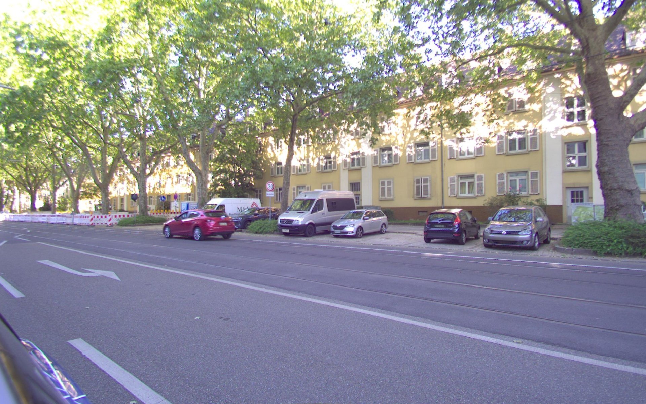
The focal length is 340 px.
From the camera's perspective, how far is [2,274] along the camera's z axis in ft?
26.3

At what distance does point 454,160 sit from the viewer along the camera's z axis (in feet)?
87.0

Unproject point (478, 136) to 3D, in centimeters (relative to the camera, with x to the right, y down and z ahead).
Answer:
(1217, -472, 2539)

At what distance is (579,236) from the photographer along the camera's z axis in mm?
11362

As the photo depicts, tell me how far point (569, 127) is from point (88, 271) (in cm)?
2666

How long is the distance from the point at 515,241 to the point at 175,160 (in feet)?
165

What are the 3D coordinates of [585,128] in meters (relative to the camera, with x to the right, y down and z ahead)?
(17.04, -4.48, 21.36)

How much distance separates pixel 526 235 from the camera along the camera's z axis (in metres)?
11.8

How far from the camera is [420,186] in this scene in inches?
1104

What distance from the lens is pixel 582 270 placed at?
7.41 m

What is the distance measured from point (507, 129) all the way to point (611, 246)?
1574 cm

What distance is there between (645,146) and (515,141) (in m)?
6.78

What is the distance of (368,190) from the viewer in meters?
31.2

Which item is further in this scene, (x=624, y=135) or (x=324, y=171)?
(x=324, y=171)

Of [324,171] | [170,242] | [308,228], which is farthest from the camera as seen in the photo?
[324,171]

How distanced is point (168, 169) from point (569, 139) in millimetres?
51270

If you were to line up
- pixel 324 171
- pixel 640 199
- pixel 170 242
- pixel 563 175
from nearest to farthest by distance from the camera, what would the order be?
pixel 640 199 → pixel 170 242 → pixel 563 175 → pixel 324 171

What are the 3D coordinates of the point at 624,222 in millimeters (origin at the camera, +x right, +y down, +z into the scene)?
(10208, 694, 11187)

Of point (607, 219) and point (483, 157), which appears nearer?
point (607, 219)

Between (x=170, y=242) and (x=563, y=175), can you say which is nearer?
(x=170, y=242)

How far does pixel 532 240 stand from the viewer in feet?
38.4

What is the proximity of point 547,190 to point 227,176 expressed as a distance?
31.5 m

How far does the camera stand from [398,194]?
29.4 meters
